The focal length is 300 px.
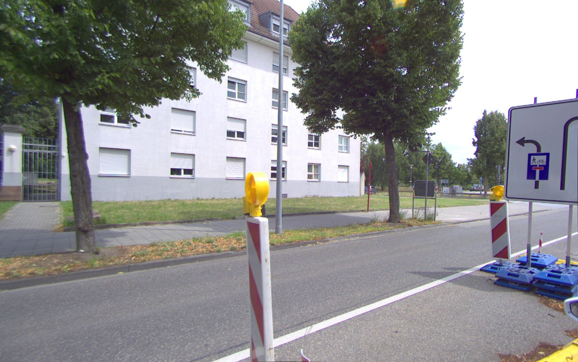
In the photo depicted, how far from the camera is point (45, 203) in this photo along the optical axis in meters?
13.5

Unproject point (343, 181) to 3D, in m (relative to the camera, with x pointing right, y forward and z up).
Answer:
(4.94, 28.21, 0.15)

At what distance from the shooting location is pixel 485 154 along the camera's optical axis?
42.5m

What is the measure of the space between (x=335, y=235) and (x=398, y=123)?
472 cm

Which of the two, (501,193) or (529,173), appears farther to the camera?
(501,193)

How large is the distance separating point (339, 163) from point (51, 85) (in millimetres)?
24537

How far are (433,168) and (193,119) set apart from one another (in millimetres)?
64859

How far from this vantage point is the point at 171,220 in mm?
9825

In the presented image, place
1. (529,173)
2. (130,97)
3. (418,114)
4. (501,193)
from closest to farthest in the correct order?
(529,173), (501,193), (130,97), (418,114)

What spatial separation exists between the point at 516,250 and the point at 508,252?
41cm

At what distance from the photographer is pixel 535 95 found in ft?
16.1

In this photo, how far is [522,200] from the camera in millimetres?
5381

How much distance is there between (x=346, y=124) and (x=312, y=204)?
5.31 m

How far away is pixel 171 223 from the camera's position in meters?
9.59

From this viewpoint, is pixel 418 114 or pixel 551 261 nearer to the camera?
pixel 551 261

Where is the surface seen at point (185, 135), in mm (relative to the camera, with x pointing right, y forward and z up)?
(-6745, 19005, 2925)

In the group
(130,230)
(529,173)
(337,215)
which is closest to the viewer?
(529,173)

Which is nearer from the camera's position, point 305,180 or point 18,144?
point 18,144

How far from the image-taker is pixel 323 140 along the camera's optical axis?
26444 mm

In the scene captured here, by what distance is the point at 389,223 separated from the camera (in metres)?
10.8

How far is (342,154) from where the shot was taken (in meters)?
28.1

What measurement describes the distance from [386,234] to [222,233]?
4.96 metres

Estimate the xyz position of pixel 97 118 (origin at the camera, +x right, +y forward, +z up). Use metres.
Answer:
(-10.56, 16.13, 3.39)
